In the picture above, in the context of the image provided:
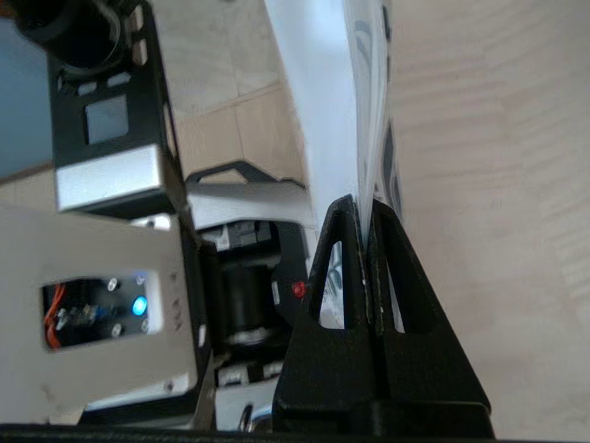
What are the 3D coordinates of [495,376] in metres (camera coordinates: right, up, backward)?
(0.108, -0.083, -0.204)

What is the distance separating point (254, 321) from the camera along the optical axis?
2.739 ft

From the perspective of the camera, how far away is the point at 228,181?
0.932 m

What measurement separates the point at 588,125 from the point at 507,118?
0.043m

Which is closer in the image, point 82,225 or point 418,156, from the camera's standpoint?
point 418,156

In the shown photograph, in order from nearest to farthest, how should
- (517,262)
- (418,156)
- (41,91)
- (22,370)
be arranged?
(517,262), (418,156), (22,370), (41,91)

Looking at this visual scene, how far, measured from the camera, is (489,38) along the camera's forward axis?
234 mm

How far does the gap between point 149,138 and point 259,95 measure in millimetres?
784

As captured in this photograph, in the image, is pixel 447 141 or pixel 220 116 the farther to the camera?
pixel 220 116

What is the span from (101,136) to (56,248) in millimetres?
257

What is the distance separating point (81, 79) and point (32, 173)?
41.41 inches

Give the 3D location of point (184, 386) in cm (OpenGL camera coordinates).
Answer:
(-12.2, -18.2, -44.5)

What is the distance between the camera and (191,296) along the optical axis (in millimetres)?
482

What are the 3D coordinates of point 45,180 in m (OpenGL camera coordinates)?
(-0.840, 0.139, -1.393)

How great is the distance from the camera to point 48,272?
0.305 m

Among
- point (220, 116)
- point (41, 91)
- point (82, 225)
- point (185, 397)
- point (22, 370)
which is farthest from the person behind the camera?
point (220, 116)

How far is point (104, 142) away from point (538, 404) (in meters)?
0.521

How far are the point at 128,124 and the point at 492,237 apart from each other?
452 mm

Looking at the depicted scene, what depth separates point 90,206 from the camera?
1.655 feet

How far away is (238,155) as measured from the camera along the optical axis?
1.217 metres

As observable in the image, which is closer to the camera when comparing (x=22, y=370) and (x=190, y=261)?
(x=22, y=370)

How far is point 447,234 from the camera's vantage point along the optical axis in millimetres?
223

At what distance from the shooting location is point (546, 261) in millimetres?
204
